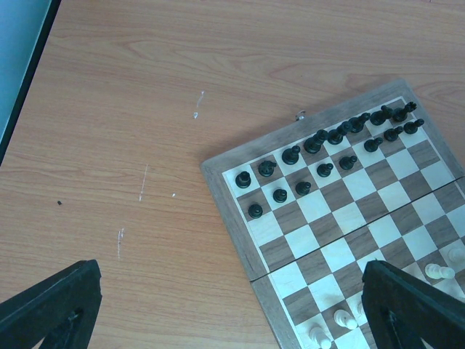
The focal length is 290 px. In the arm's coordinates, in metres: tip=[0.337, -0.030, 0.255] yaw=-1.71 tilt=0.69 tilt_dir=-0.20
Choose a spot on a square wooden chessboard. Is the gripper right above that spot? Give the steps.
Square wooden chessboard: pixel (393, 209)
Spot straight below the gripper: (221, 257)
Gap right in the image ≈ 0.197 m
Gap up in the image ≈ 0.055 m
Image right, in the arm's axes = (cos(yaw), sin(yaw)) = (cos(-1.71), sin(-1.71)) = (-0.139, -0.990)
Image up, in the arm's axes = (-sin(yaw), cos(yaw)) = (0.990, -0.139)
Move = gap right × image right + gap up × image up = 0.197 × (-0.139, -0.990) + 0.055 × (0.990, -0.139) = (0.027, -0.203) m
Target = tip + move = (0.337, -0.030) + (0.027, -0.203) = (0.364, -0.233) m
Length of the move = √(0.027² + (-0.203)²) = 0.205 m
Lined up (within 0.02 m)? 0.205 ≥ 0.02, so no
